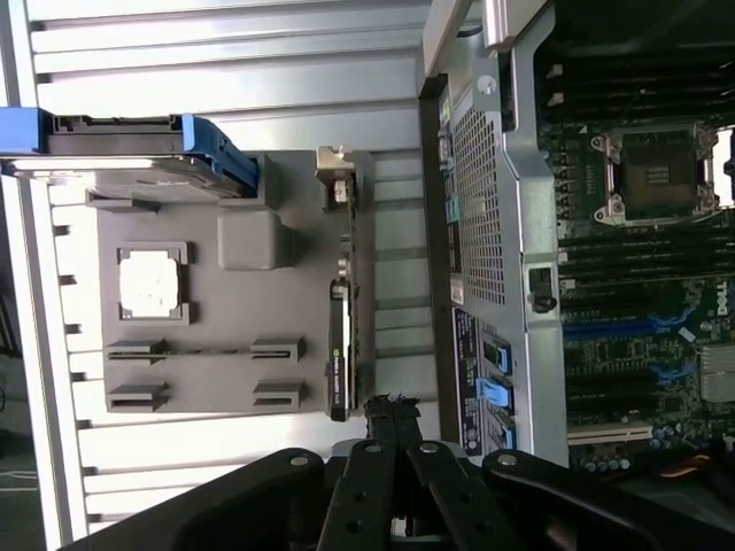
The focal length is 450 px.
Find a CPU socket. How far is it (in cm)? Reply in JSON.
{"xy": [659, 183], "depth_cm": 34.4}
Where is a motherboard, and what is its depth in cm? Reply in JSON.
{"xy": [632, 129], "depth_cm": 34.2}
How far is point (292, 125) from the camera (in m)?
0.358
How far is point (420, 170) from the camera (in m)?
0.361
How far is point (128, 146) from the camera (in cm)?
20.6
